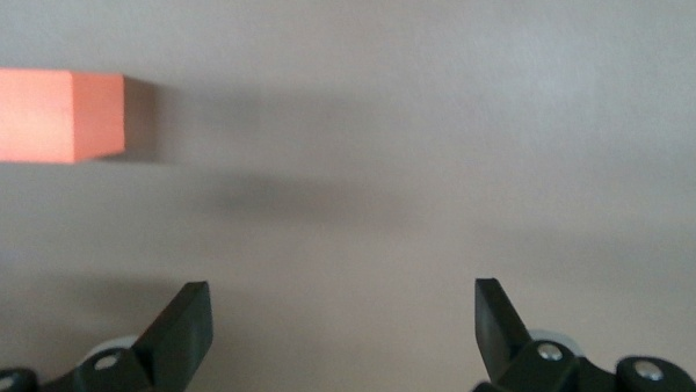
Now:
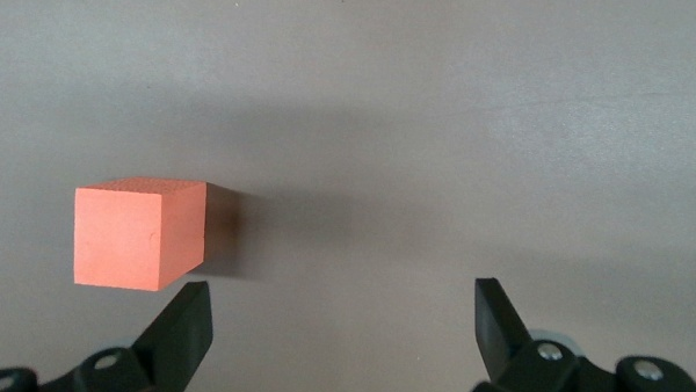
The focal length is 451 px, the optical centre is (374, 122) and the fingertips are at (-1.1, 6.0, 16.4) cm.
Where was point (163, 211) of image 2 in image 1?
[74, 88]
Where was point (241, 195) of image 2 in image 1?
[159, 86]
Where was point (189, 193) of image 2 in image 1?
[103, 79]
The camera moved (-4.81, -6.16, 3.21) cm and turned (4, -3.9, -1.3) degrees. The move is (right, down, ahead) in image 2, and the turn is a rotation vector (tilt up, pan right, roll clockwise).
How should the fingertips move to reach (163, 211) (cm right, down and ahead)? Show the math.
Same point in image 1: (74, 88)
Lens distortion: small
Without the rotation = (74, 88) rotated by (-4, 3.9, 1.3) degrees = (118, 114)
Disparity in y = 114 − 211 = -97 px
Pixels from centre = 114 − 122 = -8 px
Depth = (focal length × move down − pixels from centre × move ahead) / disparity = (451 × (-6.16) − (-8) × 3.21) / (-97) = (-2778.16 − (-25.68)) / (-97) = -2752.48 / (-97) = 28.4 cm
Right of the camera = (x − centre x) × depth / focal length = (163 − 374) × 28.4 / 451 = -13.3 cm
Down from the camera = (y − centre y) × depth / focal length = (211 − 122) × 28.4 / 451 = 5.6 cm
From the fingertips = (right, down, depth) − fingertips = (-13.3, 5.6, 28.4) − (-1.1, 6.0, 16.4) = (-12.2, -0.4, 12.0) cm
Between the fingers? no
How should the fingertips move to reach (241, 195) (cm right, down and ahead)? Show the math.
Same point in image 1: (159, 86)
Lens distortion: small
Without the rotation = (159, 86) rotated by (-4, 3.9, 1.3) degrees = (197, 114)
Disparity in y = 114 − 195 = -81 px
Pixels from centre = 114 − 122 = -8 px
Depth = (focal length × move down − pixels from centre × move ahead) / disparity = (451 × (-6.16) − (-8) × 3.21) / (-81) = (-2778.16 − (-25.68)) / (-81) = -2752.48 / (-81) = 34.0 cm
Right of the camera = (x − centre x) × depth / focal length = (241 − 374) × 34.0 / 451 = -10.0 cm
Down from the camera = (y − centre y) × depth / focal length = (195 − 122) × 34.0 / 451 = 5.5 cm
From the fingertips = (right, down, depth) − fingertips = (-10.0, 5.5, 34.0) − (-1.1, 6.0, 16.4) = (-8.9, -0.5, 17.6) cm
Between the fingers? no
